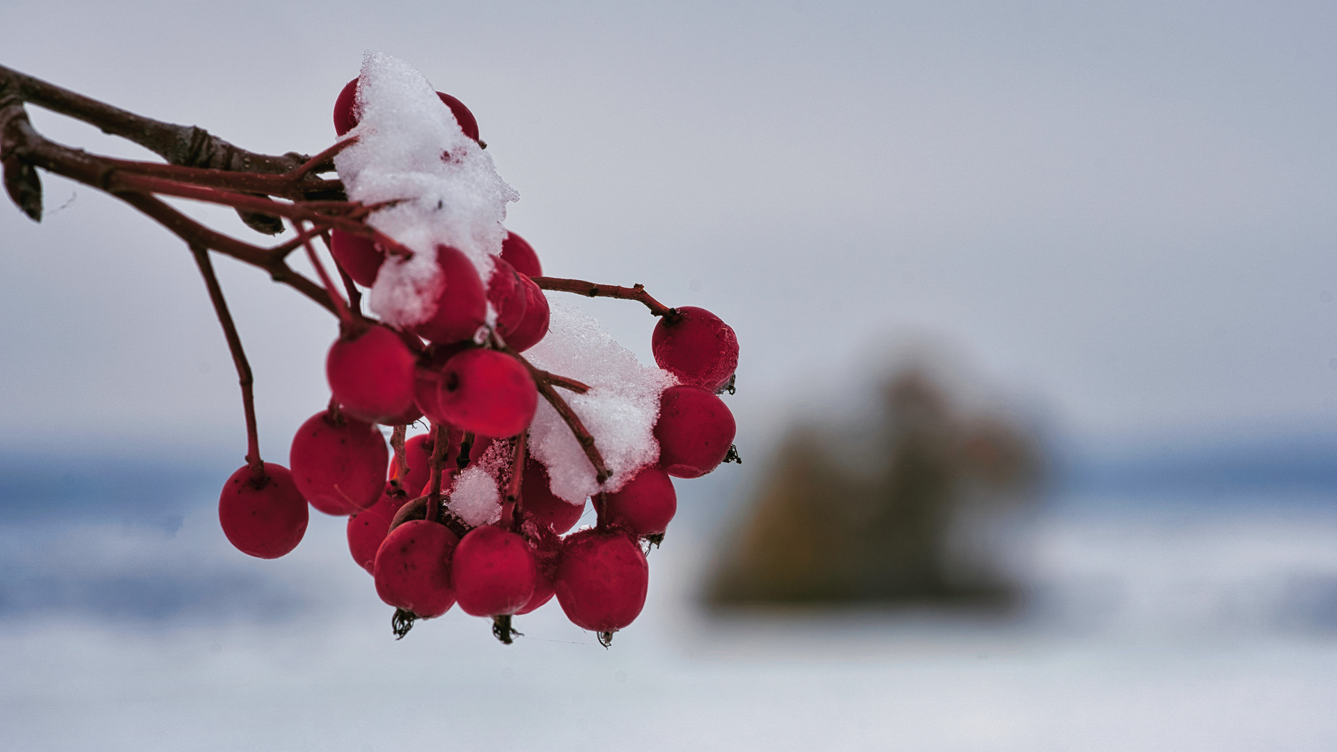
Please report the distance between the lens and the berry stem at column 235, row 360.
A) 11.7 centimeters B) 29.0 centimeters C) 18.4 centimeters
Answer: A)
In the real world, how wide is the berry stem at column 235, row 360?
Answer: 0.1 centimeters
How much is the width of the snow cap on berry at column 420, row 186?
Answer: 1.5 centimeters
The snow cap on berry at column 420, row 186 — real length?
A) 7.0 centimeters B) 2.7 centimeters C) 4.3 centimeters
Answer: B)
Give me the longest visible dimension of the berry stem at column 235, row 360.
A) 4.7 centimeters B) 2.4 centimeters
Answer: B)
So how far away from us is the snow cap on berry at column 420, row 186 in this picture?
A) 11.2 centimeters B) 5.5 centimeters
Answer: A)
